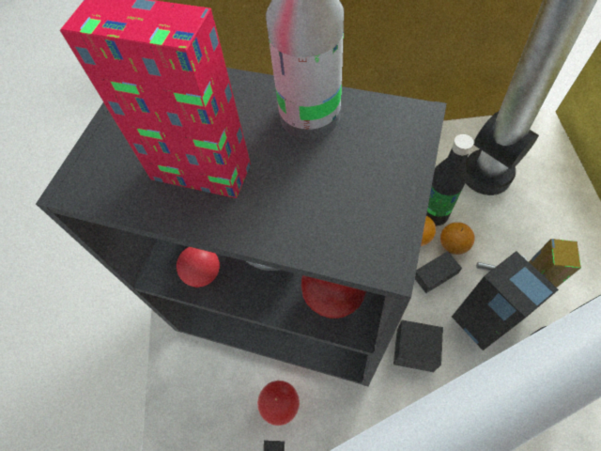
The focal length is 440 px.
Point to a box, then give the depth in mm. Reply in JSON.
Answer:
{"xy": [437, 272], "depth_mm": 825}

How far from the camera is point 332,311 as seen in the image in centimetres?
53.6

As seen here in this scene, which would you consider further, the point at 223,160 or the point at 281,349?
the point at 281,349

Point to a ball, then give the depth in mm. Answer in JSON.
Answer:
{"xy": [197, 267], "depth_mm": 574}

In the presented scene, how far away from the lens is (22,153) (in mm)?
2186

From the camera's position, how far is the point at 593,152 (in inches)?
37.12

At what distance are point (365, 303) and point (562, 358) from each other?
0.359 metres

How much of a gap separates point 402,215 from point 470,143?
380mm

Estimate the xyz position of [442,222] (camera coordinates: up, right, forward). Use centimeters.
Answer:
(0.7, 28.8, 89.2)

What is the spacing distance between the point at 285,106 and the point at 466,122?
2.417ft

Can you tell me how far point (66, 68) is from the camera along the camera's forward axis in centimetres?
247.2

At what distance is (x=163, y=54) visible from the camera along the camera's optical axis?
28.1cm

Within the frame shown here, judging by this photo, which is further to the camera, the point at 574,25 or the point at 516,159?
the point at 516,159

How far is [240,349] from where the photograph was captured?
0.799 m

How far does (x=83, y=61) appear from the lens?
310 millimetres

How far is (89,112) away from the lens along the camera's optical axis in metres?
2.297

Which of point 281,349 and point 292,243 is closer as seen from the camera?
point 292,243

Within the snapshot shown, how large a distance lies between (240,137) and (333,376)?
0.518 meters

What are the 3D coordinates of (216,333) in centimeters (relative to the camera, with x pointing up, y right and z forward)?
(-19.7, -15.4, 80.9)

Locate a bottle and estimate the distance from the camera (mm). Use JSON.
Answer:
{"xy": [449, 180], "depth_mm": 773}
